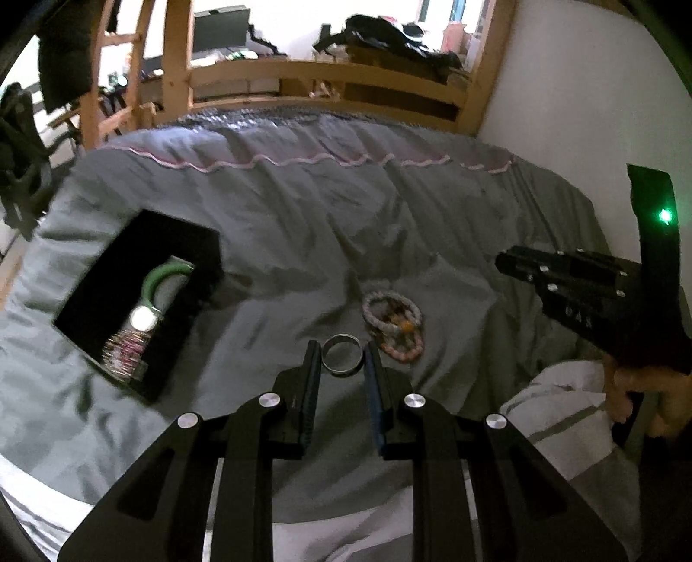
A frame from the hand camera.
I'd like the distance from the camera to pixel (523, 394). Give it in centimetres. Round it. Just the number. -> 21
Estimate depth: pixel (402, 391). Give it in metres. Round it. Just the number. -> 0.09
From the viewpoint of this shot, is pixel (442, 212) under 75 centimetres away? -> Yes
